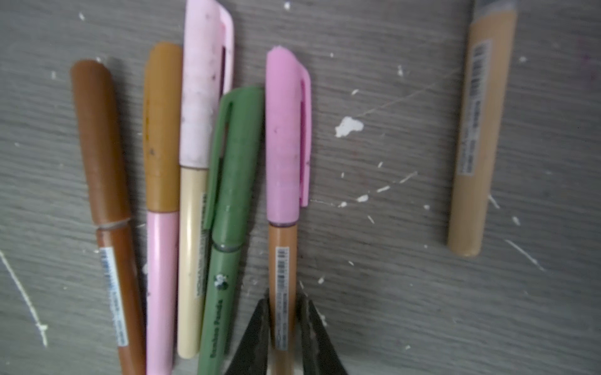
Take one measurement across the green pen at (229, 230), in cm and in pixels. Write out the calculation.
Physical size ≈ 1.6 cm
Edges: (204, 227), (246, 233)
Size in the image = √((246 − 204)² + (233 − 227)²) = 42 px
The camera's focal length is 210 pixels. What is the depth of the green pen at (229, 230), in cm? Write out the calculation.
Distance from the camera = focal length × physical size ÷ size in the image = 210 × 1.6 ÷ 42 = 8.0 cm
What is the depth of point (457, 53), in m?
0.080
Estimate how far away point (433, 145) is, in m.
0.084
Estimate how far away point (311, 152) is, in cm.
8.7
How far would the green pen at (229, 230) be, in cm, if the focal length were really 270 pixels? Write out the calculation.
Distance from the camera = focal length × physical size ÷ size in the image = 270 × 1.6 ÷ 42 = 10.3 cm
